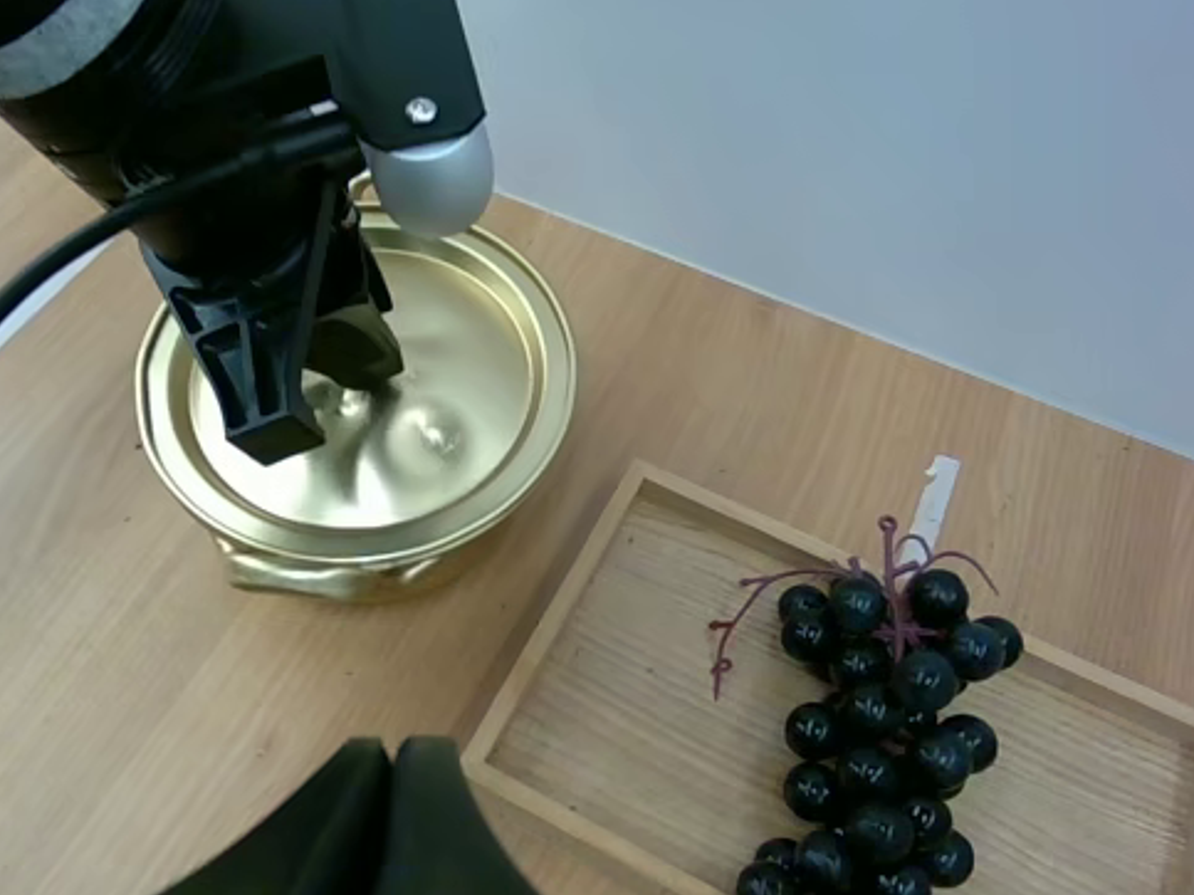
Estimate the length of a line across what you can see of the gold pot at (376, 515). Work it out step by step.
True span ≈ 16.8 cm
Opposite edges: (187, 504), (560, 310)
Apparent span = sqrt((560 - 187)^2 + (504 - 310)^2) = 420 px
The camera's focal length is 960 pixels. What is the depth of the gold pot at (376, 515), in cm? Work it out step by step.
Distance from the camera = focal length * true span / apparent span = 960 * 16.8 / 420 = 38.4 cm
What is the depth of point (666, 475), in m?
0.420
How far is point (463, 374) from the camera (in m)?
0.385
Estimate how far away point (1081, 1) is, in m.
0.337
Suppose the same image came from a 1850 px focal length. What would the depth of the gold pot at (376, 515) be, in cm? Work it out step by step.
Distance from the camera = focal length * true span / apparent span = 1850 * 16.8 / 420 = 74.0 cm
